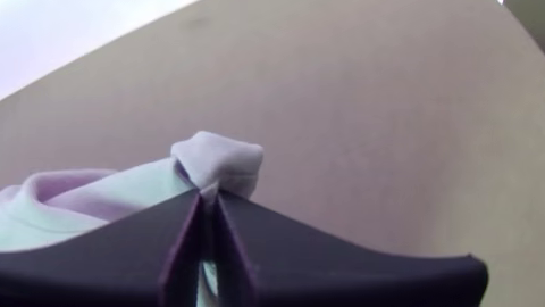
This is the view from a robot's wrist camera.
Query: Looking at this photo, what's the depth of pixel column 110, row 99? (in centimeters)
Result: 41.2 centimeters
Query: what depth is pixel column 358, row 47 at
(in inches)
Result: 13.9 inches
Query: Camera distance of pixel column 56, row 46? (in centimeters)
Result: 46.4 centimeters
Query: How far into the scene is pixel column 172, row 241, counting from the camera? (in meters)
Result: 0.063 meters
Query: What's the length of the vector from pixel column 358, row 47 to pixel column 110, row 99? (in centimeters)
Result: 27.4 centimeters
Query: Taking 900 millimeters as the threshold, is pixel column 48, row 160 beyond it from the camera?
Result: no
